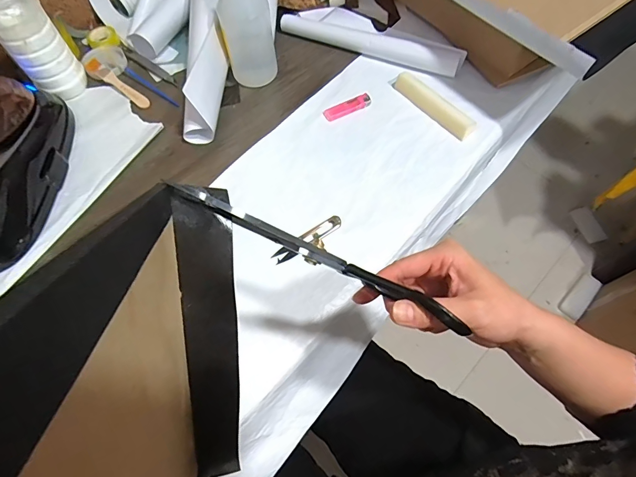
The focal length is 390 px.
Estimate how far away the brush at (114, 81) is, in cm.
65.0
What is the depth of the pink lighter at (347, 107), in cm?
62.0
